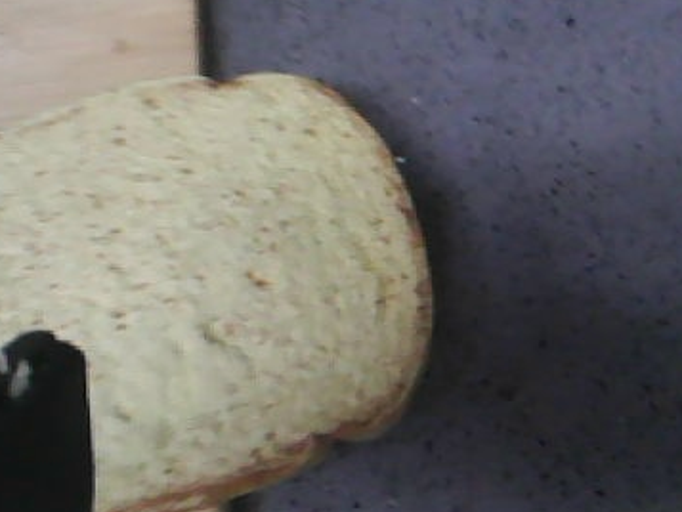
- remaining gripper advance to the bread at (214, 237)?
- Around 0.13 m forward.
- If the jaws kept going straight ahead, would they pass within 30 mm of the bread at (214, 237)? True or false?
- false
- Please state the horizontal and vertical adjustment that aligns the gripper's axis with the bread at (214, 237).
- Go 0.04 m left and 0.04 m down.
